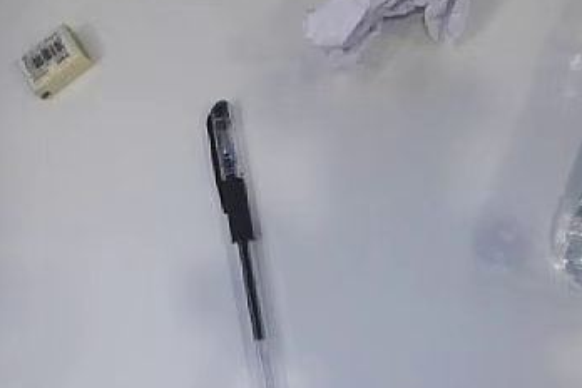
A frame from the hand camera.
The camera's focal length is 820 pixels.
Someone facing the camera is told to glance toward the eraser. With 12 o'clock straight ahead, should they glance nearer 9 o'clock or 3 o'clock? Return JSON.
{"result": "3 o'clock"}
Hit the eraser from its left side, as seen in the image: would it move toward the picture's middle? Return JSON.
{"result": "yes"}
